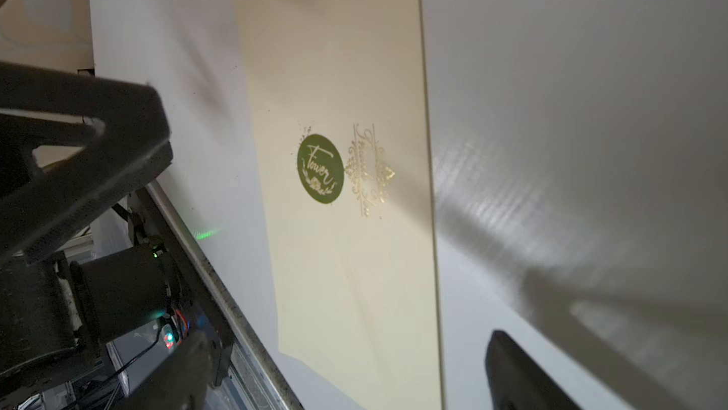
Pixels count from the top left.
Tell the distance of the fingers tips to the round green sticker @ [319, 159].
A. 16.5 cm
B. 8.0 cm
B. 8.0 cm
